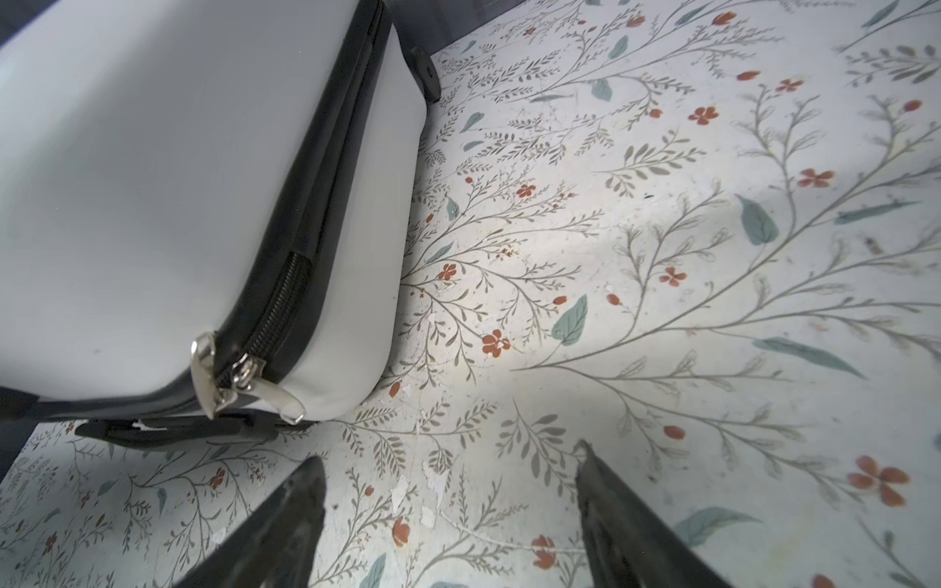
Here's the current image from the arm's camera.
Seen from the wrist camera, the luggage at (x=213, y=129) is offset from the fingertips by 10.4 centimetres to the left.
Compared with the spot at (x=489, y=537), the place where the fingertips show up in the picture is higher.
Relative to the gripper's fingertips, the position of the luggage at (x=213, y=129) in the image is higher.
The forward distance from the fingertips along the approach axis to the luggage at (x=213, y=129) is 9.9 centimetres.
